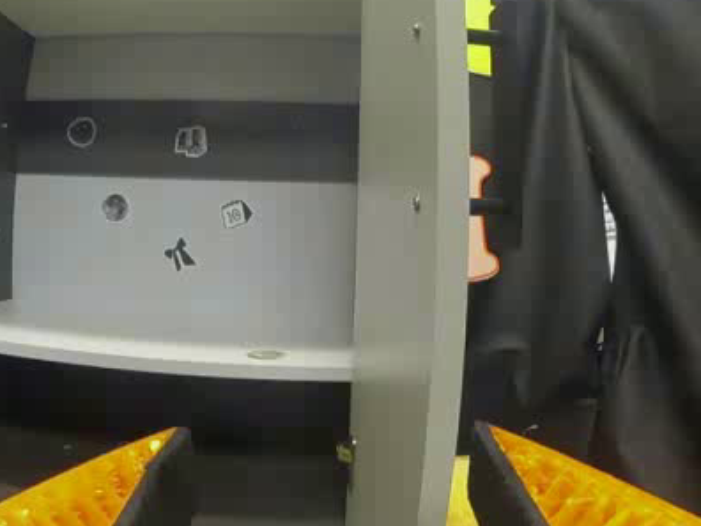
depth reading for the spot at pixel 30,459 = 548 mm
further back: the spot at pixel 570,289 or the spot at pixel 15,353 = the spot at pixel 570,289
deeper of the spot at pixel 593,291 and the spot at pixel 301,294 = the spot at pixel 593,291
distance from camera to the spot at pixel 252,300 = 745 mm
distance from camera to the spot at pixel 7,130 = 652 mm
